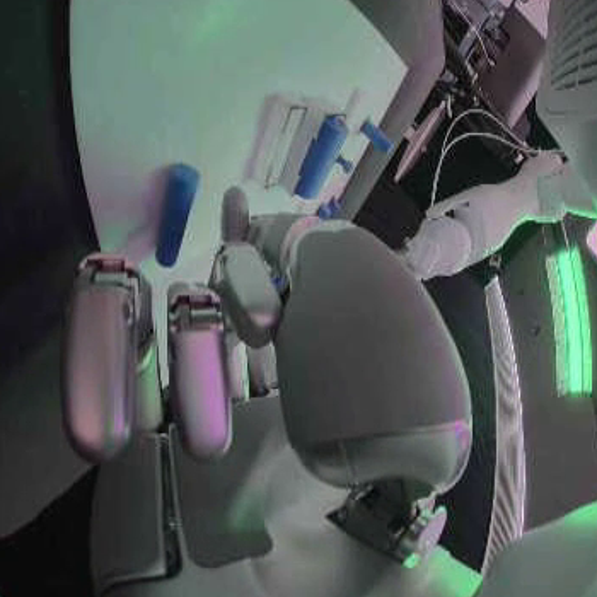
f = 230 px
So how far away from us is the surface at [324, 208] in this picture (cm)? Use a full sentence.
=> From the viewpoint of this photo, the surface at [324, 208] is 31.8 centimeters away.
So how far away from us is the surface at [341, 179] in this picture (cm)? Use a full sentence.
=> From the viewpoint of this photo, the surface at [341, 179] is 33.5 centimeters away.
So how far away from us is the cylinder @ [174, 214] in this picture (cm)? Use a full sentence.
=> From the viewpoint of this photo, the cylinder @ [174, 214] is 11.0 centimeters away.
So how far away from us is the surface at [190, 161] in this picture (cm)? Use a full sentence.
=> From the viewpoint of this photo, the surface at [190, 161] is 10.5 centimeters away.
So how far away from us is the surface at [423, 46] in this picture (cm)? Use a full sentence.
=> From the viewpoint of this photo, the surface at [423, 46] is 24.2 centimeters away.
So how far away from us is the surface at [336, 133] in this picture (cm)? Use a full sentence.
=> From the viewpoint of this photo, the surface at [336, 133] is 14.9 centimeters away.
